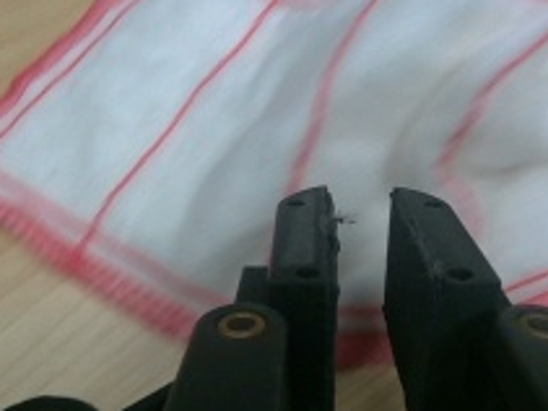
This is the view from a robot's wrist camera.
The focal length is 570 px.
Looking through the camera, point (411, 102) is about 0.126 m away.
The estimated depth of point (131, 277) from the camera is 0.133 m.
The estimated depth of point (349, 157) from the camera is 0.125 m.
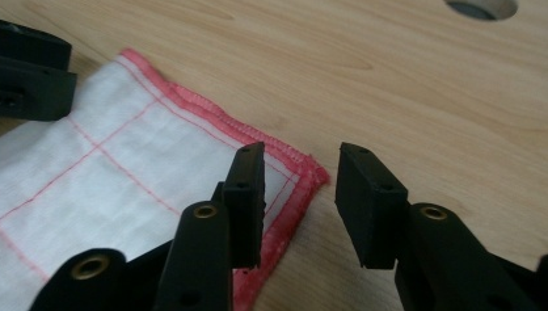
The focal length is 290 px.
Looking through the camera, point (172, 160) is about 0.136 m away.
The estimated depth of point (110, 54) from the camera is 0.177 m.
The estimated depth of point (445, 100) from the camera is 0.155 m.
